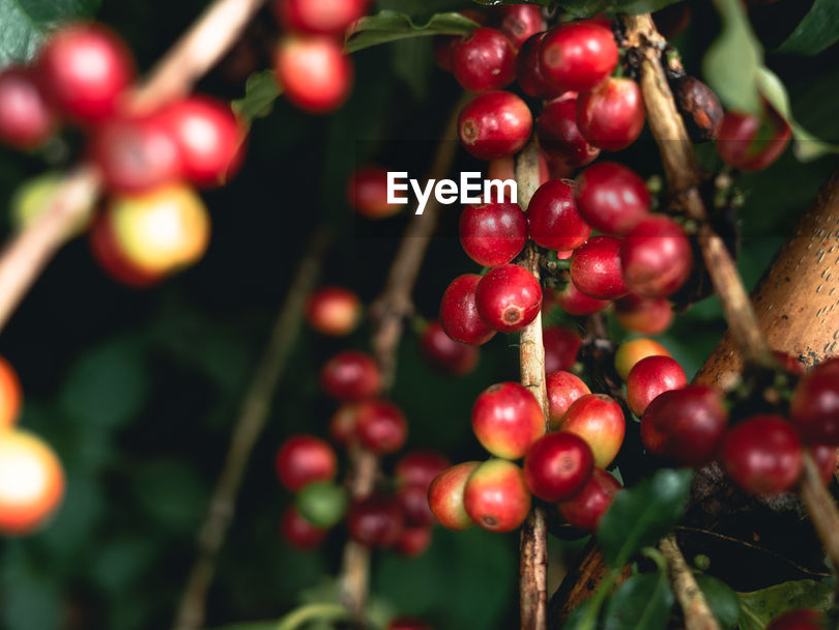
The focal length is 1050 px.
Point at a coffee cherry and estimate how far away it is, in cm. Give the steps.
Position in the image: (84, 72)
Edge pixels: (82, 122), (86, 23)
Span in pixels = sqrt((86 - 82)^2 + (122 - 23)^2) = 99 px
Actual span ≈ 1.4 cm
Distance = focal length * actual span / span in pixels = 1050 * 1.4 / 99 = 14.8 cm
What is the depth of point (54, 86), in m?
0.14
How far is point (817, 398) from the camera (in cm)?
19.3
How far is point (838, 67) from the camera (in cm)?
34.6
